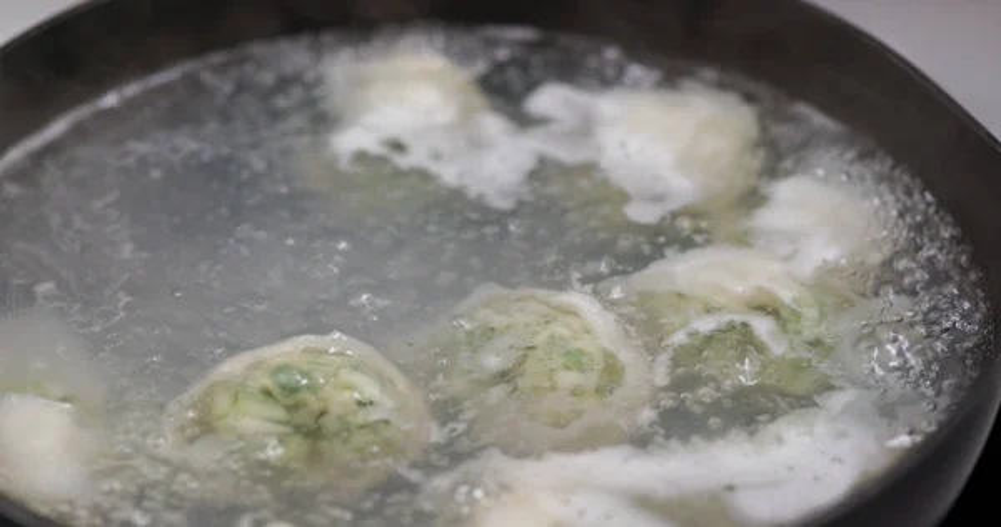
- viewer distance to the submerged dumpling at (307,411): 0.38 m.
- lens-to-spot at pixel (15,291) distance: 0.42 m.
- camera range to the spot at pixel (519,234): 0.44 m.
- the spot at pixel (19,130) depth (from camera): 0.46 m.
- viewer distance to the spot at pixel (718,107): 0.48 m.
